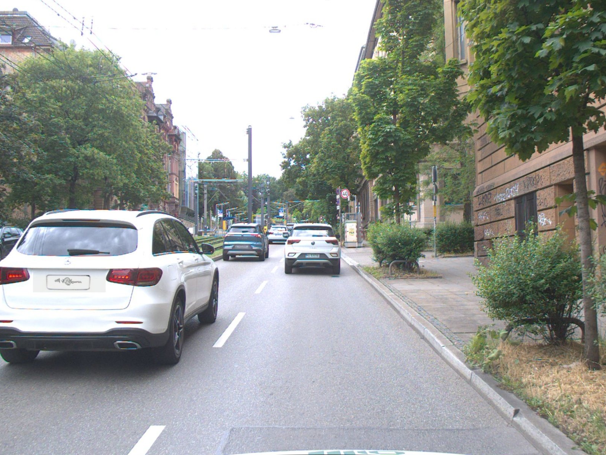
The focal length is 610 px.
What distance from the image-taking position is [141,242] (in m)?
5.91

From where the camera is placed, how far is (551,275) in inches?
223

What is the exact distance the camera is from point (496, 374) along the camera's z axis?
19.2 ft

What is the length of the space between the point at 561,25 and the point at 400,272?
37.8ft

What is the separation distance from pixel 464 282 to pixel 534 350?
802 centimetres

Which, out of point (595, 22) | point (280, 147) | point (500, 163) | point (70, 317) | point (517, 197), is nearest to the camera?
point (595, 22)

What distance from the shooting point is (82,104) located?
42.3 meters

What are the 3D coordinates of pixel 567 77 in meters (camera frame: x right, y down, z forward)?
(2.29, -1.24, 5.21)

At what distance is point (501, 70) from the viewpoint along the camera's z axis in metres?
5.22

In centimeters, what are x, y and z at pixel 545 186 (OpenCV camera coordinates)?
(540, -87, 1344)

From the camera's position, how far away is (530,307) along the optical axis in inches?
228

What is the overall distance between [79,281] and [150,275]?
2.07 ft

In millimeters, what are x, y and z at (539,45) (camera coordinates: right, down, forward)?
(1974, -1448, 5029)

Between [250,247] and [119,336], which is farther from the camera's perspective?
[250,247]

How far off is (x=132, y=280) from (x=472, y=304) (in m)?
6.61

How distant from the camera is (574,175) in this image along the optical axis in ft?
38.9

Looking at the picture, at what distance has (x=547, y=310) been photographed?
5906 mm

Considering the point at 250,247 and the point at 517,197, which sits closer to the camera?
the point at 517,197

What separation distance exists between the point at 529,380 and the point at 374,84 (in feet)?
43.6

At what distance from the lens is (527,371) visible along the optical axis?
557 centimetres

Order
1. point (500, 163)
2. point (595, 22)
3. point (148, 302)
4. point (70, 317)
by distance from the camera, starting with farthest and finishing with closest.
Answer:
point (500, 163) → point (148, 302) → point (70, 317) → point (595, 22)

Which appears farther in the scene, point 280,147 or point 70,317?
point 280,147

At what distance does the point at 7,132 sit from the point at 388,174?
25248mm
